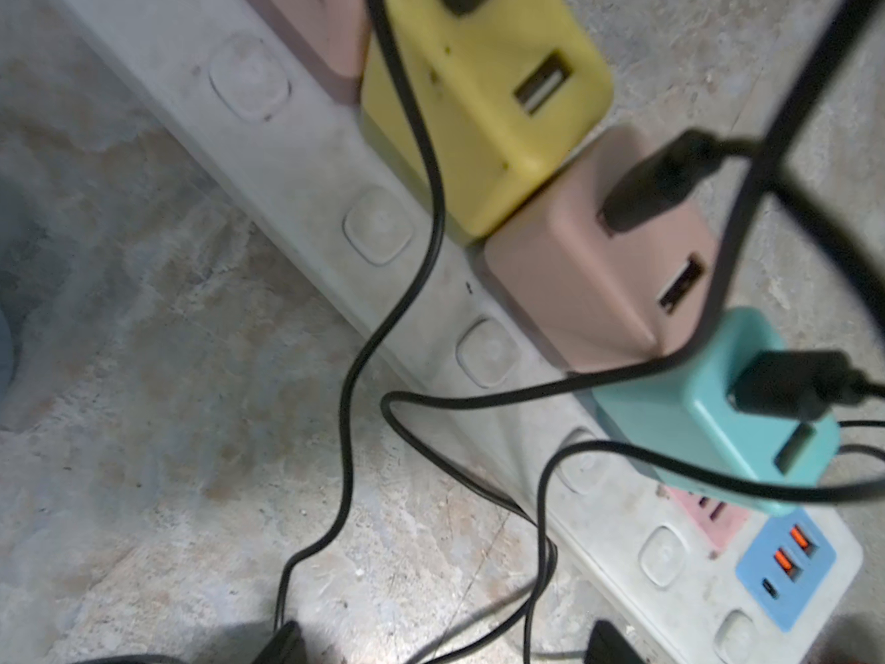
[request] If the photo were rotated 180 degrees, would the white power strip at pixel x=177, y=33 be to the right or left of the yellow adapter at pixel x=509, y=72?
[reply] right
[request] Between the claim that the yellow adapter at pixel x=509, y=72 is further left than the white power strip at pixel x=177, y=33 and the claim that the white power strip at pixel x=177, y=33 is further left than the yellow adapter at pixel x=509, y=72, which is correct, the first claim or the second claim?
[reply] the second claim
